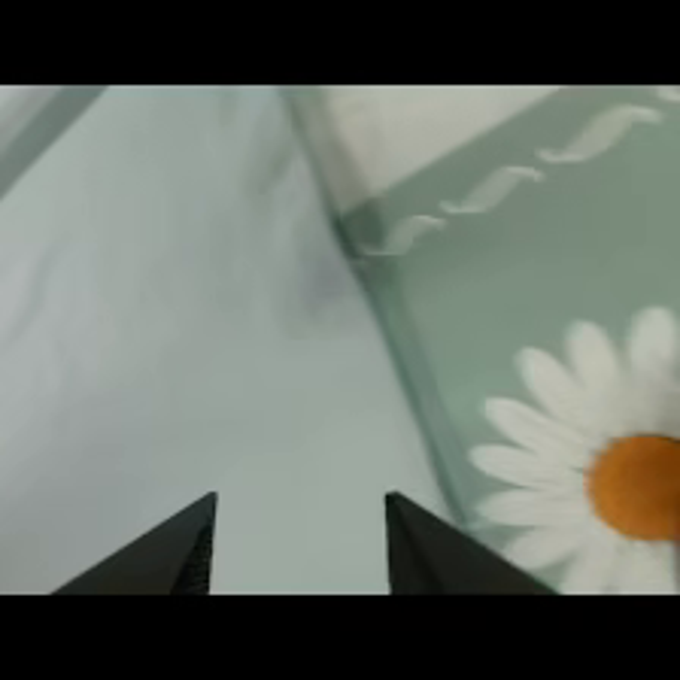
Q: What's the camera's distance to pixel (244,414)? (in millimetres)
A: 336 mm
Q: From this vantage point, how far off is pixel (645,465)? (in millimetres)
A: 241 mm
Q: In three-dimensional space, how far apart are pixel (226,174) and pixel (359,119)? (in millimetres)
A: 69 mm
Q: Work out how far pixel (34,356) is from pixel (514,129). (in millimetres)
A: 301 mm
Q: Which is the far one, pixel (226,174) or pixel (514,129)?
A: Pixel (226,174)
